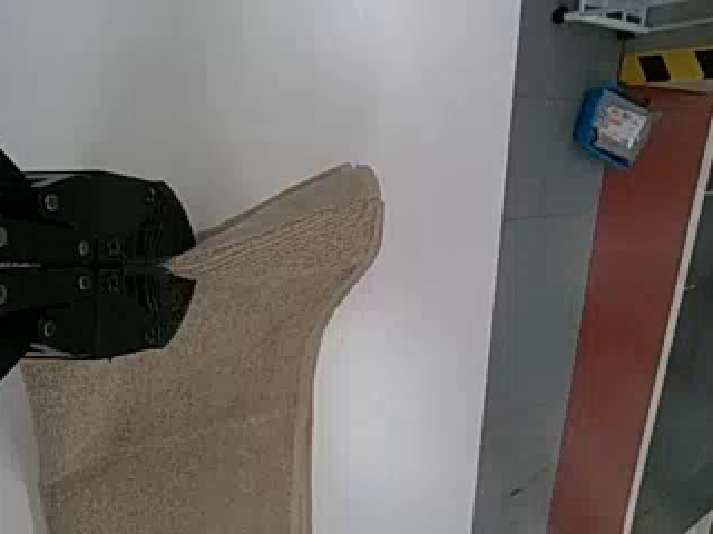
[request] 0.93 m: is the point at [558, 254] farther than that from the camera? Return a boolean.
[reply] true
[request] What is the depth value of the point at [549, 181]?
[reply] 1.7 m
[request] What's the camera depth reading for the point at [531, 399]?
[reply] 2.0 m
